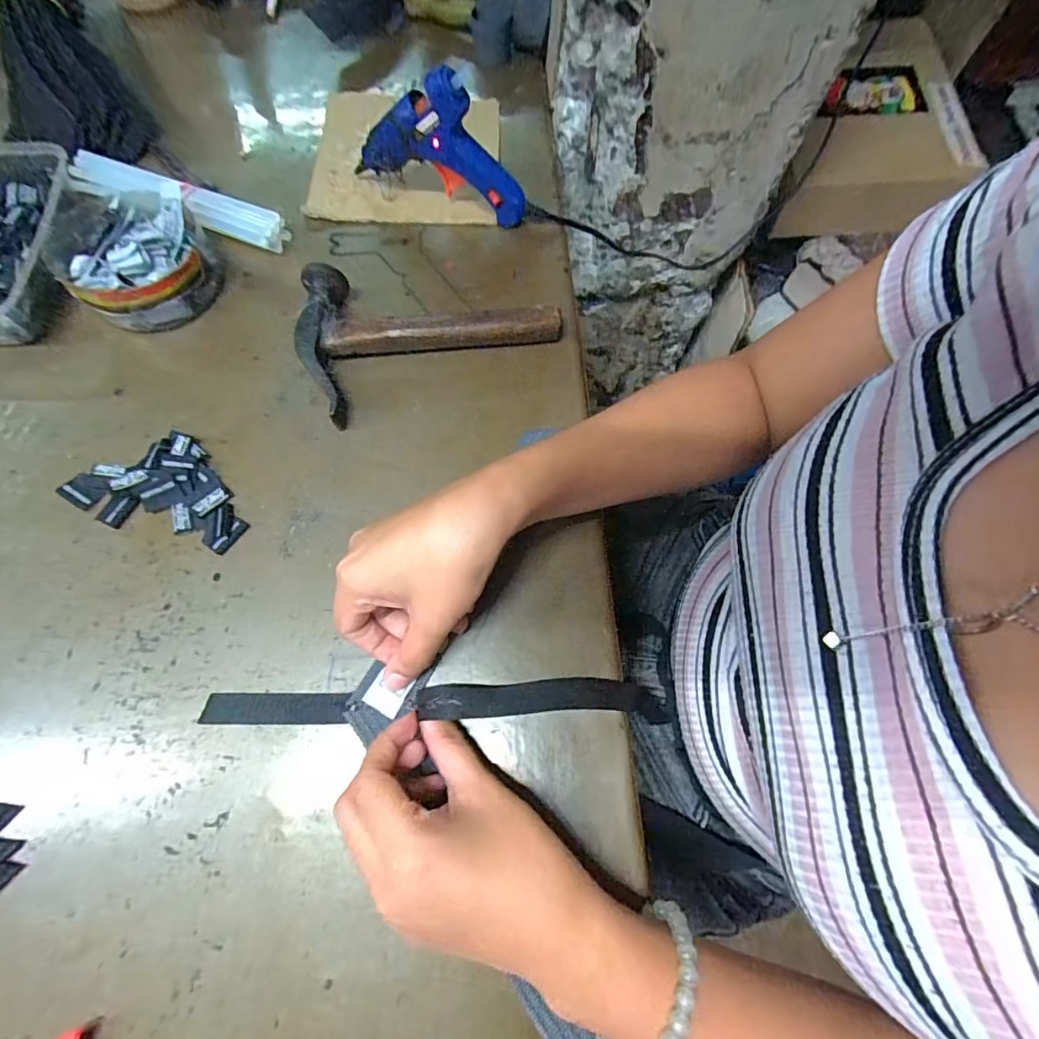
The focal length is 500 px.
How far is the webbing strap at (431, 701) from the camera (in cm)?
26.8
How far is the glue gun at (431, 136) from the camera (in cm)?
37.5
